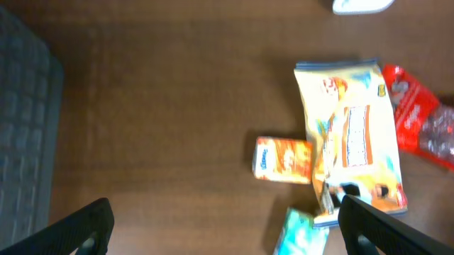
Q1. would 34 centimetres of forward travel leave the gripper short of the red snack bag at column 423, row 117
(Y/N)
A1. N

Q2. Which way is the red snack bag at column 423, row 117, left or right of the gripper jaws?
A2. right

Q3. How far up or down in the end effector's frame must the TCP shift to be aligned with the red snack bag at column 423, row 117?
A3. 4.6 centimetres down

